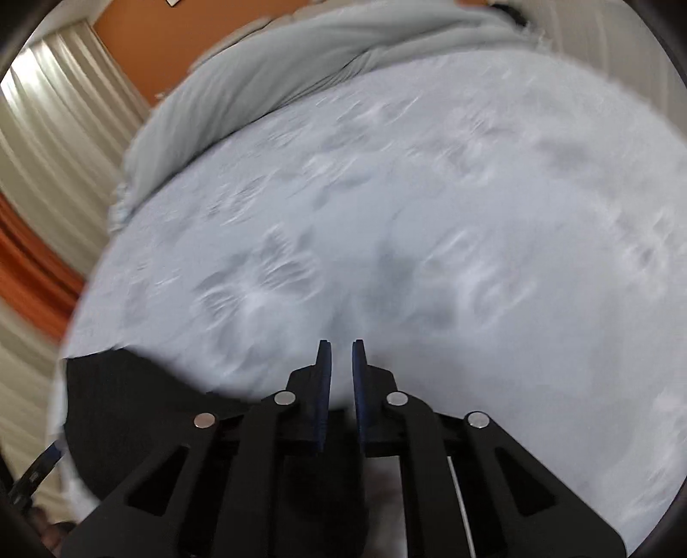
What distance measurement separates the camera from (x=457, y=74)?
36.0 cm

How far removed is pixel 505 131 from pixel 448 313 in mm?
222

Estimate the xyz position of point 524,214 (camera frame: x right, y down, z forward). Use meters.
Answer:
(0.128, -0.045, 0.150)

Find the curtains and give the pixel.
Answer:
[47,142]

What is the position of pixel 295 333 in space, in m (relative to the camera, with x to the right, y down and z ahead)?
(-0.030, 0.036, 0.171)

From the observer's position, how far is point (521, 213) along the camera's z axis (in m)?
0.151

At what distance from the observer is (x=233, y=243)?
0.271 meters

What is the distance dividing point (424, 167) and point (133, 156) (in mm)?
1011

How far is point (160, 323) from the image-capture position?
9.86 inches

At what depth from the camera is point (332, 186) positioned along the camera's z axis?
0.837 feet

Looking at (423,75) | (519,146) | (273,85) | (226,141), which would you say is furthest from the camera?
(226,141)

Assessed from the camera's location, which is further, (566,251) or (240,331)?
(240,331)

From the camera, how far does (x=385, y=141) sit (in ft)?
0.898

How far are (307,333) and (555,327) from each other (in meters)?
0.149

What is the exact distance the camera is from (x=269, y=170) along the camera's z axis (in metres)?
0.351

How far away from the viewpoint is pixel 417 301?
0.490 ft

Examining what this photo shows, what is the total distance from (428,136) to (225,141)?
64.6 centimetres

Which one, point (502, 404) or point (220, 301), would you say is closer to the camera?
point (502, 404)
